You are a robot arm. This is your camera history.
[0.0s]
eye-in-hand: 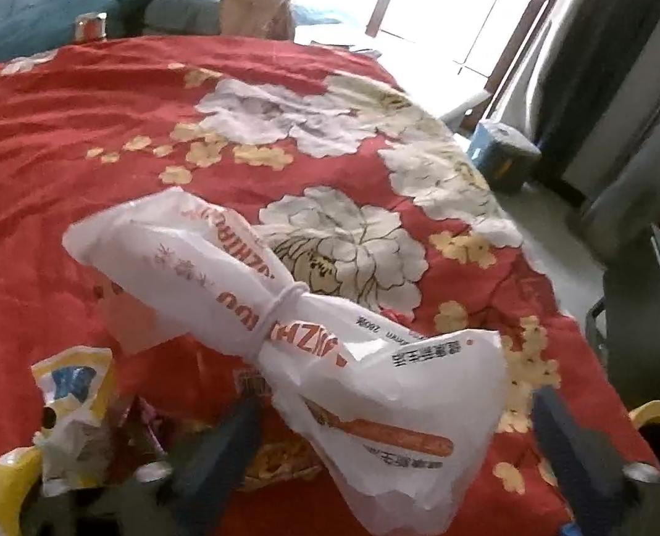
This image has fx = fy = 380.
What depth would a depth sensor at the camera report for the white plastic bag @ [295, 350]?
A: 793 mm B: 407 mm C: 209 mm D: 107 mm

D

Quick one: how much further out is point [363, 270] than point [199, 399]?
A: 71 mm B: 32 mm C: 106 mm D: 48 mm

A

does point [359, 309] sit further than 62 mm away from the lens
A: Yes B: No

A

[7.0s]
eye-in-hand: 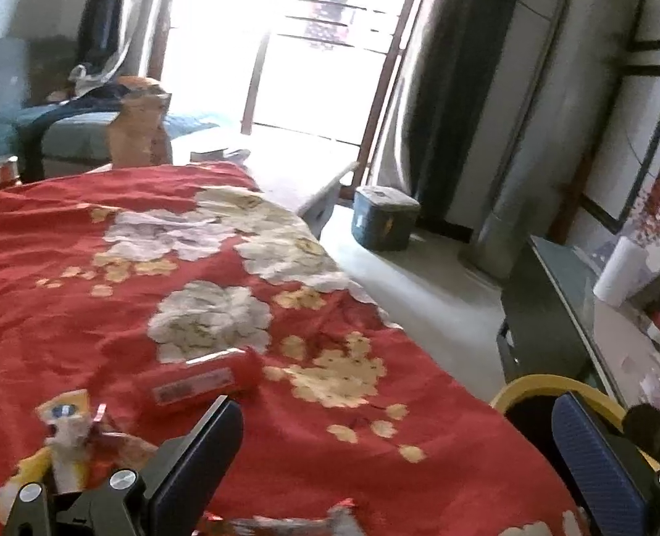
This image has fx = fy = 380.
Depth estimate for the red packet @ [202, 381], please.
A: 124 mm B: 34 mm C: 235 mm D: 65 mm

C

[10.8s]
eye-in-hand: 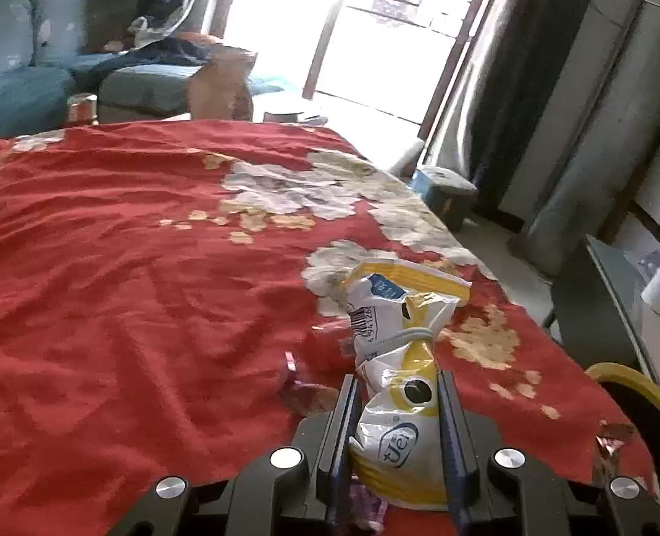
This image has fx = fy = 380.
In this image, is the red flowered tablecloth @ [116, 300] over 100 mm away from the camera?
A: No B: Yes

B

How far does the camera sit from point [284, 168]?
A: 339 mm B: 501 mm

B

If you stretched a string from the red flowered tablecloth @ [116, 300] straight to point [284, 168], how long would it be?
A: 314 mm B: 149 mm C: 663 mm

A

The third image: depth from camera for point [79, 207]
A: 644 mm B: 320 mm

B

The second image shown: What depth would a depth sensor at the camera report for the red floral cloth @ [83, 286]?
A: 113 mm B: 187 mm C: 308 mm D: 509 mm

C

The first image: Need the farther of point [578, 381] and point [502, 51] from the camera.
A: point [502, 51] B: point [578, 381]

A

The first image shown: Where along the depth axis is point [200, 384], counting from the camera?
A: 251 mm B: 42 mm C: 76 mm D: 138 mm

D

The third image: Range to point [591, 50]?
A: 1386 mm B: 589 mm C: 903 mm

A

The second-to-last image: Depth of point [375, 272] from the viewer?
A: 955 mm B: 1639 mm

B

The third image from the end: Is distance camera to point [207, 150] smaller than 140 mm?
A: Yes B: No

B

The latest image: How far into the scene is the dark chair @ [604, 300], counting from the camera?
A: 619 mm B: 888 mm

B

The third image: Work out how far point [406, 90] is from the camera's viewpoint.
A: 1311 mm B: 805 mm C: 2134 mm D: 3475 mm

C

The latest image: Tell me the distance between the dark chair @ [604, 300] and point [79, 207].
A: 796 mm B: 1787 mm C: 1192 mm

C

